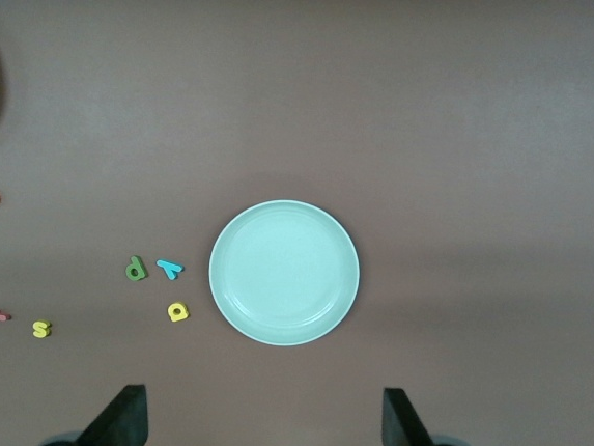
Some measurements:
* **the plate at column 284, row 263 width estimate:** 0.20 meters
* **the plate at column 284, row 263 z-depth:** 0.55 meters
